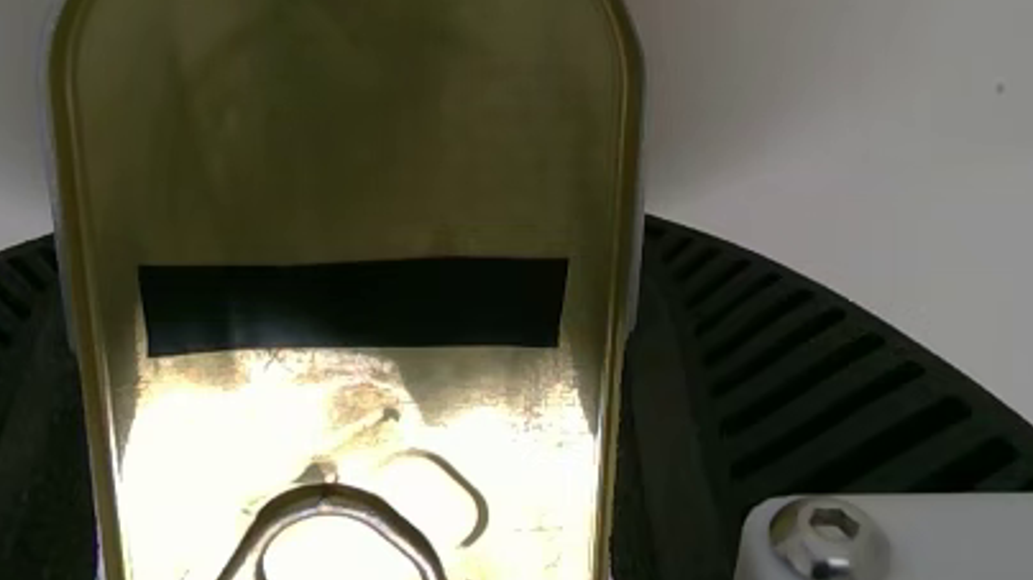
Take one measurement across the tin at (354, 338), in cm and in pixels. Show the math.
True span ≈ 5.3 cm
Endpoints: (70, 338), (627, 338)
Apparent span = 627 - 70 = 557 px
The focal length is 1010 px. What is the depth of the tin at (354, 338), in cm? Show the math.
Distance = focal length · true span / apparent span = 1010 · 5.3 / 557 = 9.6 cm
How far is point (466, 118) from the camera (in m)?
0.090
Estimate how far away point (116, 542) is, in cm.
11.1
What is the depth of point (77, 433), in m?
0.094
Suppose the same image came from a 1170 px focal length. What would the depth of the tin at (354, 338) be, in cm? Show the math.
Distance = focal length · true span / apparent span = 1170 · 5.3 / 557 = 11.1 cm
